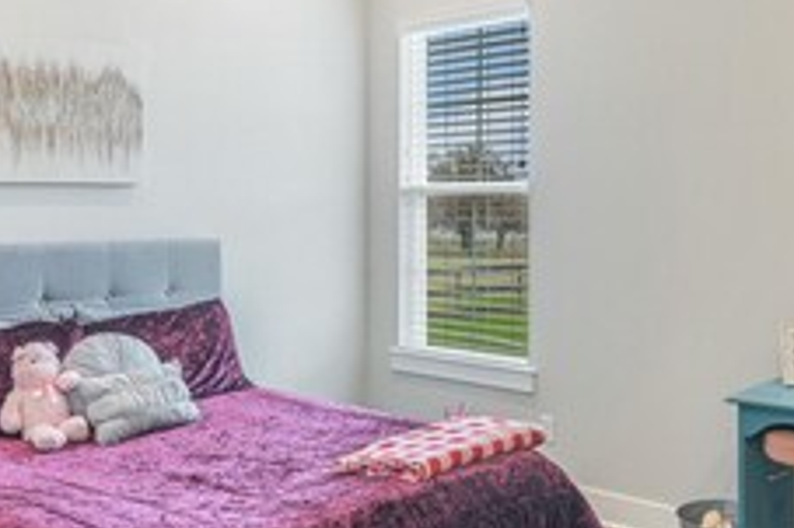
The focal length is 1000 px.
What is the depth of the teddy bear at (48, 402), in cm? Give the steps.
Endpoints: (44, 341), (44, 452)
True size: about 35.9 cm
Size in pixels = 452 - 341 = 111 px
Depth = focal length * true size / size in pixels = 1000 * 35.9 / 111 = 323.4 cm
